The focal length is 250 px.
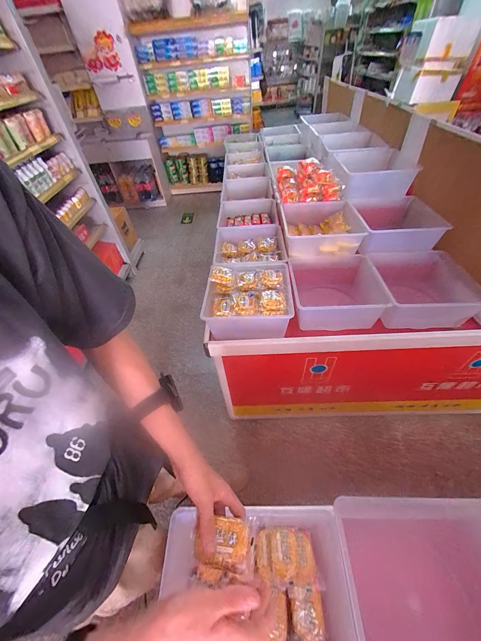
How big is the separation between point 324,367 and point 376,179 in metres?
0.824

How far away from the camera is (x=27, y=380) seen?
24.1cm

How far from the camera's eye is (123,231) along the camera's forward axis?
2.244 m

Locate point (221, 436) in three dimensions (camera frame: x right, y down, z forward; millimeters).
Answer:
(-102, 635, 1378)

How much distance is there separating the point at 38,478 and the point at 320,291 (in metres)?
1.021

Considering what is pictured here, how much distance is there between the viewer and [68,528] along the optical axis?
0.276 meters

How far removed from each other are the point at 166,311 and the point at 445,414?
192.4cm

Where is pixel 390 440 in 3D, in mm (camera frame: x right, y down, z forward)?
(774, 620, 1302)

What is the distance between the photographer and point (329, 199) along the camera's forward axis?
1137mm

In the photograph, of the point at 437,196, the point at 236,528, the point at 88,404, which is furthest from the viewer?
the point at 437,196

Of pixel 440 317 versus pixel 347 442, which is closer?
pixel 440 317

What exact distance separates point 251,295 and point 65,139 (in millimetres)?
1612

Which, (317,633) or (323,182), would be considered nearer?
(317,633)

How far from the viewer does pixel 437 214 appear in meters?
1.062

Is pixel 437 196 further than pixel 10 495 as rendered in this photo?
Yes

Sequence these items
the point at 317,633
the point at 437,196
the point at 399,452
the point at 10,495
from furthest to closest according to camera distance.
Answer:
the point at 399,452 → the point at 437,196 → the point at 317,633 → the point at 10,495

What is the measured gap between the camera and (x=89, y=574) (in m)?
0.327

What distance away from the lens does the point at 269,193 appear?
138.1 centimetres

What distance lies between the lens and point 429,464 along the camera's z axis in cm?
121.8

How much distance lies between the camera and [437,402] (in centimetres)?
124.5

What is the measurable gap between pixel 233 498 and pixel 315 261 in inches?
34.31

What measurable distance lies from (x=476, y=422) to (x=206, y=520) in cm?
161.4

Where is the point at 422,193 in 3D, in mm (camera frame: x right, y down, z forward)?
(769, -534, 1064)
